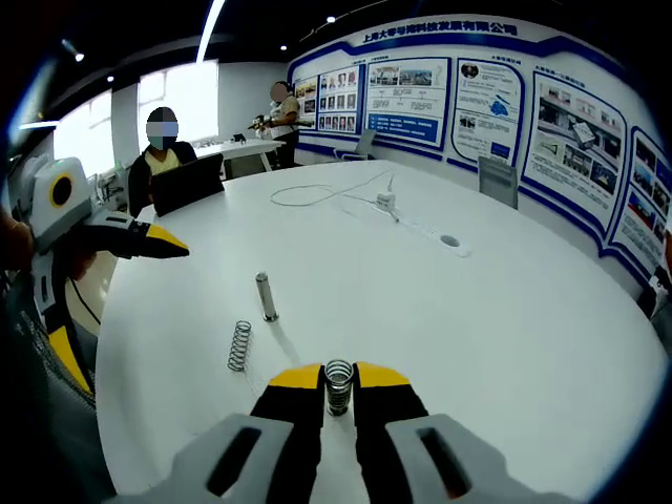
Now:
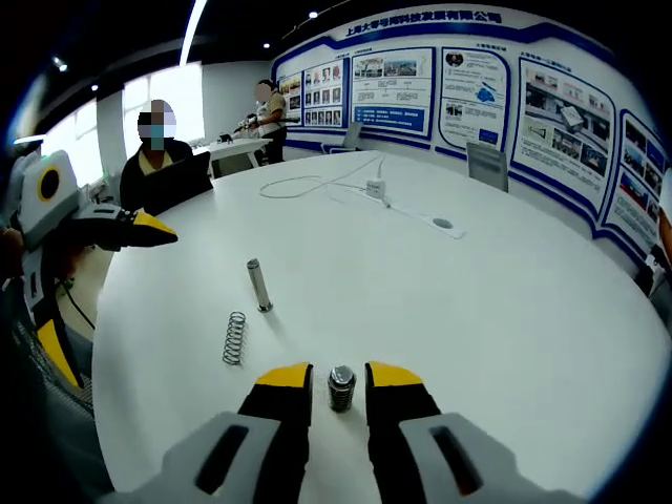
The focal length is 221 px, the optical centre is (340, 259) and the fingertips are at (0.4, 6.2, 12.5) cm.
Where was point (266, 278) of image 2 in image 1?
[273, 291]
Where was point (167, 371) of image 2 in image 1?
[172, 373]
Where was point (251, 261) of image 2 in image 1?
[260, 275]
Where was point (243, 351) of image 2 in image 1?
[247, 358]
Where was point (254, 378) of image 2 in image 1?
[266, 380]
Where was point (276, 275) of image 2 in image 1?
[283, 286]
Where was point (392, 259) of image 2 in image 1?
[397, 276]
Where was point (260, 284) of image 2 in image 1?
[268, 295]
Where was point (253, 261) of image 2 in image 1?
[262, 275]
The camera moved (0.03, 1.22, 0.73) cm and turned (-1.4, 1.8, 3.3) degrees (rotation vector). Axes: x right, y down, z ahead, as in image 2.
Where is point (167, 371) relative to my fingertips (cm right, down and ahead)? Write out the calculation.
Same point in image 1: (172, 373)
Lens distortion: too large to triangulate
Depth ~ 14.0 cm
Right of the camera ~ -16.2 cm
Down from the camera ~ 10.5 cm
Offset = (right, down, depth) - fingertips = (-16.2, 10.5, 14.0) - (0.4, 6.2, 12.5) = (-16.6, 4.3, 1.5) cm
Would the fingertips close on that exact spot? no
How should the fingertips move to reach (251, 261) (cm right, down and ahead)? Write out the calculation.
Same point in image 1: (260, 275)
Lens distortion: small
Corrected for the turn = (260, 275) rotated by (1.4, -1.8, -3.3) degrees = (253, 275)
Shift in y = 275 - 261 = 14 px
Pixels from centre = 275 - 259 = 16 px
Depth = (focal length * move down - pixels from centre * move ahead) / shift = (221 * 1.22 - 16 * 0.73) / 14 = (269.62 - 11.68) / 14 = 257.94 / 14 = 18.4 cm
Right of the camera ~ -7.8 cm
Down from the camera ~ 0.2 cm
Offset = (right, down, depth) - fingertips = (-7.8, 0.2, 18.4) - (0.4, 6.2, 12.5) = (-8.2, -6.0, 5.9) cm
Would the fingertips close on that exact spot? no
